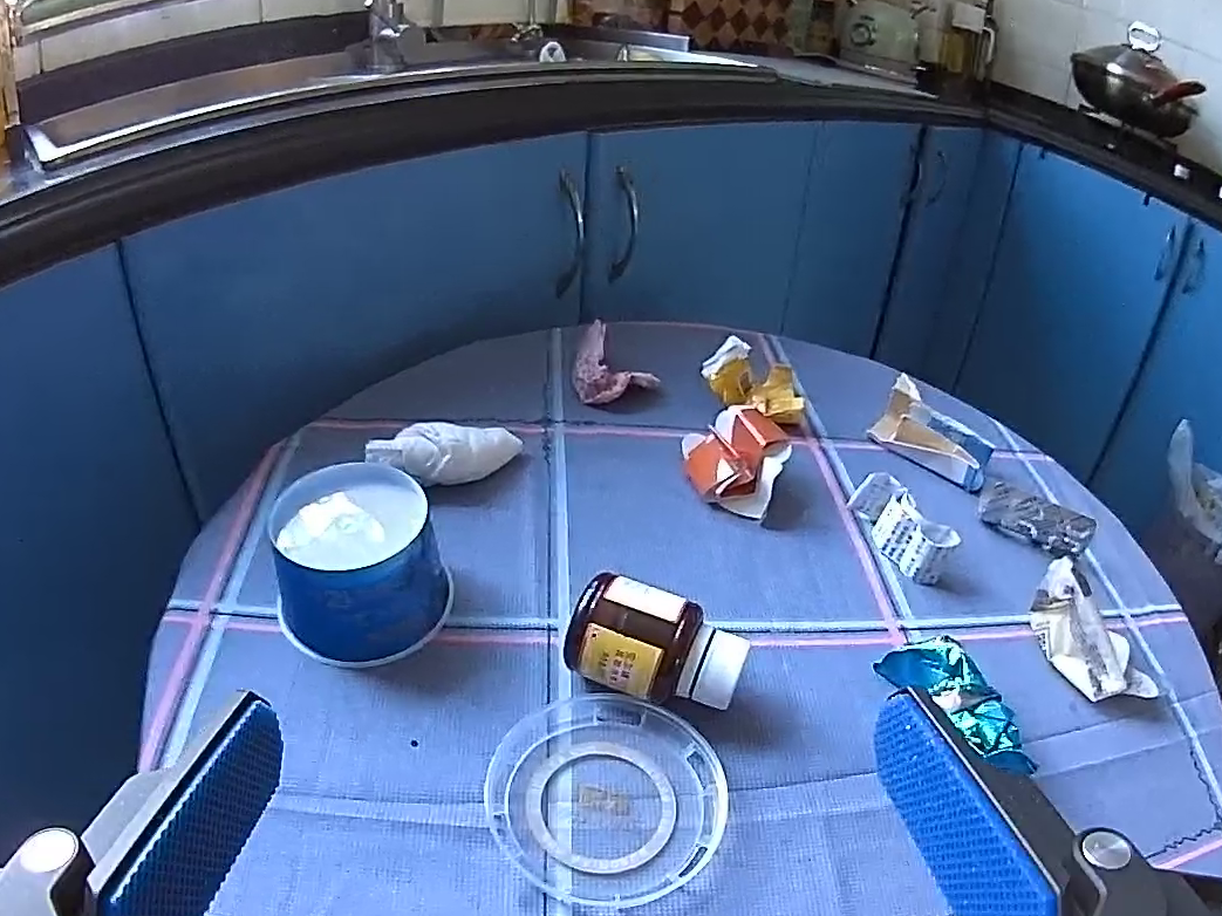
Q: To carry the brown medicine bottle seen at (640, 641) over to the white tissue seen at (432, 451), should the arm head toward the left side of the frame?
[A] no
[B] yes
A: [B]
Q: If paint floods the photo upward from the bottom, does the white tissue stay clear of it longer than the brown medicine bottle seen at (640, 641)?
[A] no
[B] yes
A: [B]
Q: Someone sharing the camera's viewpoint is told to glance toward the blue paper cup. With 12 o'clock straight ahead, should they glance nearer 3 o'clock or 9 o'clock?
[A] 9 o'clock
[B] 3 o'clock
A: [A]
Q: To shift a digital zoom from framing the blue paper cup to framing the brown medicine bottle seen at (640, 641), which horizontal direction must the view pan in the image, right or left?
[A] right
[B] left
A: [A]
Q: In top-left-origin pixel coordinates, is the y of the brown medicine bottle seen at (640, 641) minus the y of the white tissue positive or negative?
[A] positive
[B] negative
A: [A]
